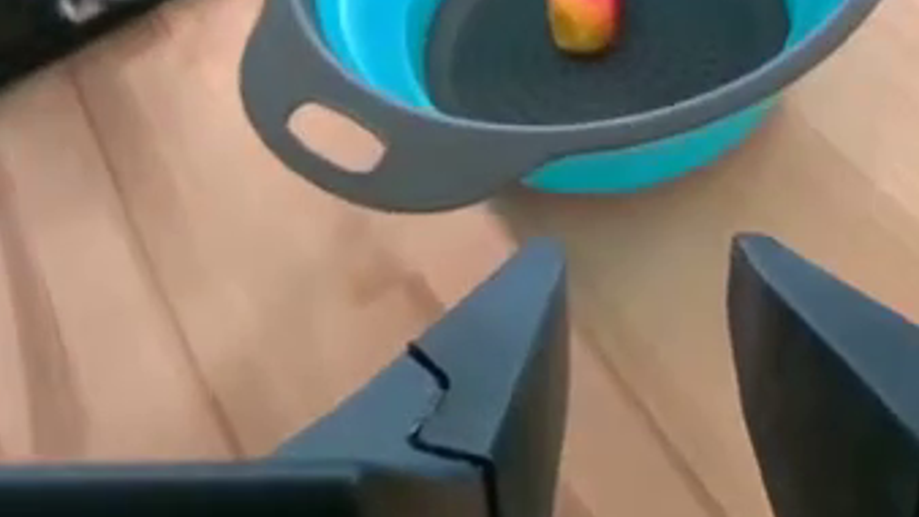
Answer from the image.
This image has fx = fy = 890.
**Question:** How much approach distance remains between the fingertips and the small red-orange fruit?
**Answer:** 22.0 centimeters

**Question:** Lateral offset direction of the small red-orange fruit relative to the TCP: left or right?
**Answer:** Left

